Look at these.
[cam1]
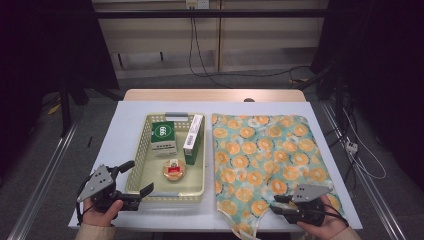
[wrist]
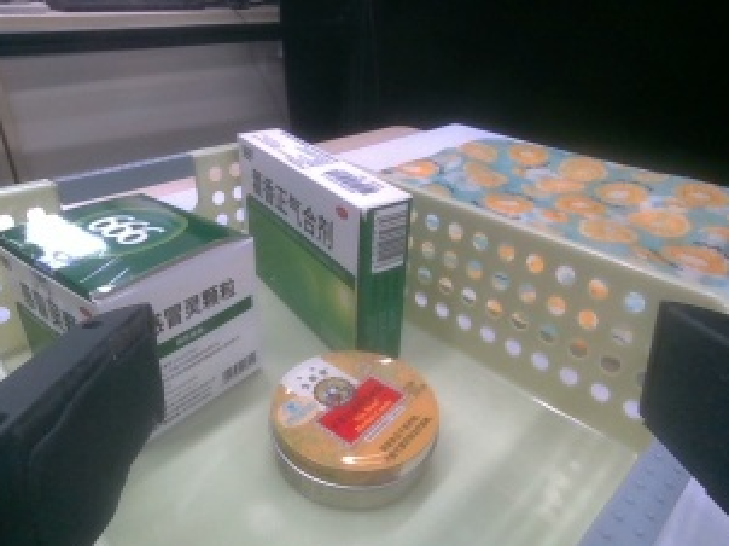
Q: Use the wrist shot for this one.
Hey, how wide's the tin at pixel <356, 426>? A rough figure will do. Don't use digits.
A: seven centimetres
